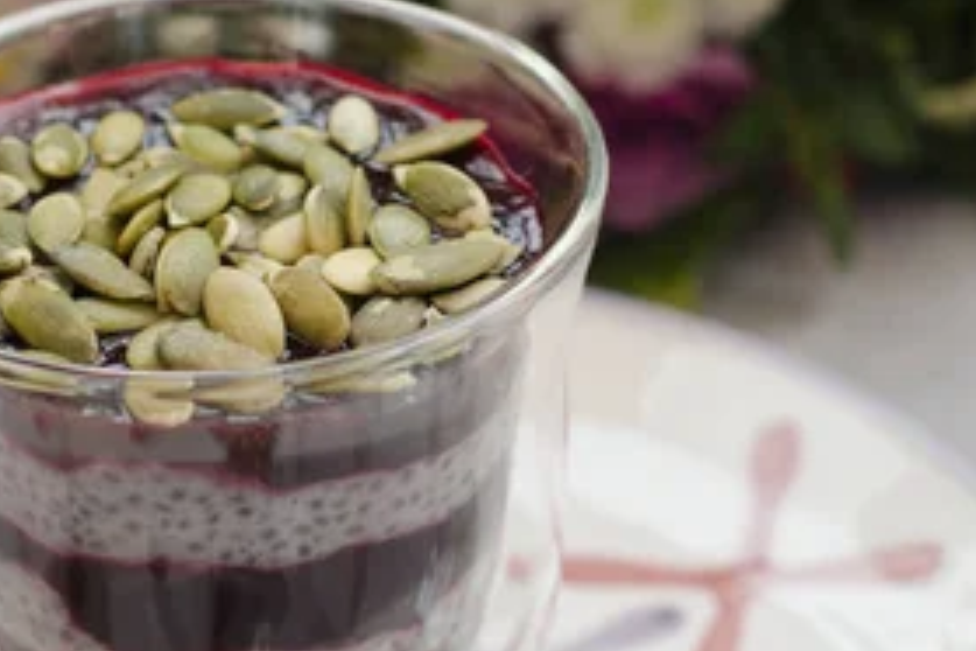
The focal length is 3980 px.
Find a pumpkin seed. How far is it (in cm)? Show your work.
Location: (439, 267)
Opposite edges: (376, 285), (508, 243)
Apparent span = sqrt((508 - 376)^2 + (285 - 243)^2) = 139 px
Real span ≈ 1.5 cm
Distance from the camera = focal length * real span / apparent span = 3980 * 1.5 / 139 = 42.9 cm
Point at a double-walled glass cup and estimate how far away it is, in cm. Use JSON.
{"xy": [236, 512], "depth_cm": 40.8}
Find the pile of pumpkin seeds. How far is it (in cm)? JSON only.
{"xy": [208, 243], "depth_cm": 41.6}
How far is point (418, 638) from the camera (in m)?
0.431
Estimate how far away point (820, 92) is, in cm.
59.6
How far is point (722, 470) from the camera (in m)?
0.525
